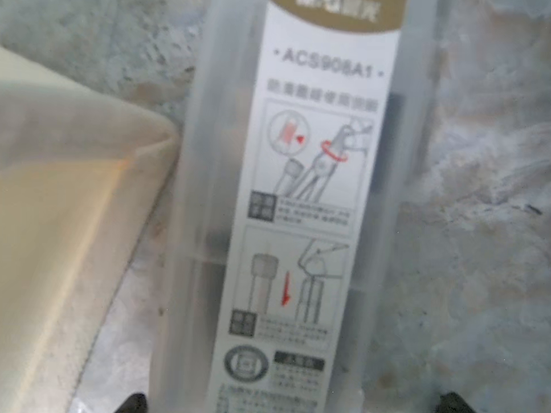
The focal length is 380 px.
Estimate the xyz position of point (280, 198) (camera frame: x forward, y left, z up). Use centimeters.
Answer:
(7.8, -0.1, 0.2)

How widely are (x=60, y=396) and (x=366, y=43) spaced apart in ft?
0.360

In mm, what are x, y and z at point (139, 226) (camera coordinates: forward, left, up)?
(96, 33, -4)

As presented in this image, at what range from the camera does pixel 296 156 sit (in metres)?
0.077

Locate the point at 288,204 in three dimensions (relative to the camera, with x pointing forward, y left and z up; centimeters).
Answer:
(7.7, -0.3, 0.0)

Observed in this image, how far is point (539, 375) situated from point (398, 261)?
1.79 inches

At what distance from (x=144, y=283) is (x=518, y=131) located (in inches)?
3.87

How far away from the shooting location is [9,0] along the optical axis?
0.097 meters

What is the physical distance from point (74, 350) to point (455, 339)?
0.319ft

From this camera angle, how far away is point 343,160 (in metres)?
0.076

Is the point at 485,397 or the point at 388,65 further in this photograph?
the point at 485,397

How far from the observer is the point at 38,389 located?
10.1cm

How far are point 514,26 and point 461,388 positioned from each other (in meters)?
0.084

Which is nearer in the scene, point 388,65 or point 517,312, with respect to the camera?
point 388,65

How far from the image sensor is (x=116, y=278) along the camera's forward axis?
98 millimetres

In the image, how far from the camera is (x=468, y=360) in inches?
3.82

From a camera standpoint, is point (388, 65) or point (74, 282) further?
point (74, 282)

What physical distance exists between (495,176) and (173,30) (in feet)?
0.281

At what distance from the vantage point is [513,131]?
91mm

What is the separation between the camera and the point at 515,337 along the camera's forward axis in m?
0.096

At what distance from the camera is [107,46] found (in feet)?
0.318
